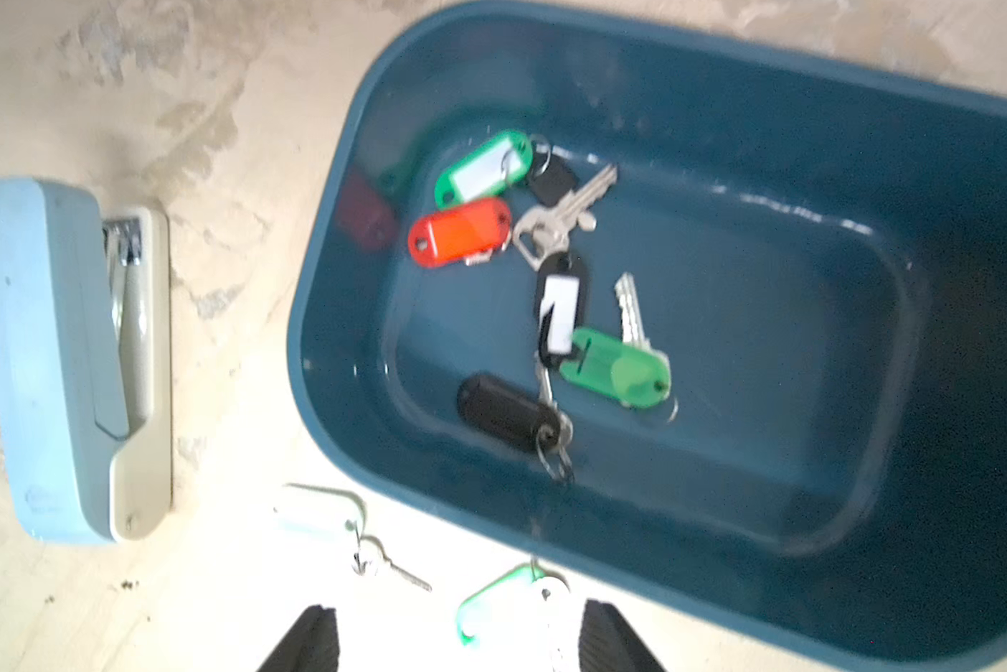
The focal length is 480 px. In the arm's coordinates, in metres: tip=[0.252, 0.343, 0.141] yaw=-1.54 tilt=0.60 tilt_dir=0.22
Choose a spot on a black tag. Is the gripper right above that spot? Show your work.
Black tag: at (551, 179)
Going straight down, the gripper lands at: (487, 552)
Offset right in the image ≈ 0.025 m
Offset up in the image ≈ 0.143 m
Image right, in the arm's axes = (cos(yaw), sin(yaw)) = (cos(-1.54), sin(-1.54)) = (0.031, -1.000)
Image up, in the arm's axes = (-sin(yaw), cos(yaw)) = (1.000, 0.031)
Move = offset right × image right + offset up × image up = 0.025 × (0.031, -1.000) + 0.143 × (1.000, 0.031) = (0.144, -0.021) m
Target = tip + move = (0.252, 0.343) + (0.144, -0.021) = (0.396, 0.322) m
Distance to move = √(0.144² + (-0.021)²) = 0.146 m
Lined up (within 0.02 m)? 0.146 ≥ 0.02, so no
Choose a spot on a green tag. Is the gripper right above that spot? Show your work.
Green tag: at (494, 167)
Going straight down, the gripper lands at: (487, 552)
Offset right in the image ≈ -0.001 m
Offset up in the image ≈ 0.150 m
Image right, in the arm's axes = (cos(yaw), sin(yaw)) = (cos(-1.54), sin(-1.54)) = (0.031, -1.000)
Image up, in the arm's axes = (-sin(yaw), cos(yaw)) = (1.000, 0.031)
Move = offset right × image right + offset up × image up = -0.001 × (0.031, -1.000) + 0.150 × (1.000, 0.031) = (0.150, 0.006) m
Target = tip + move = (0.252, 0.343) + (0.150, 0.006) = (0.402, 0.349) m
Distance to move = √(0.150² + 0.006²) = 0.150 m
Lined up (within 0.02 m)? 0.150 ≥ 0.02, so no
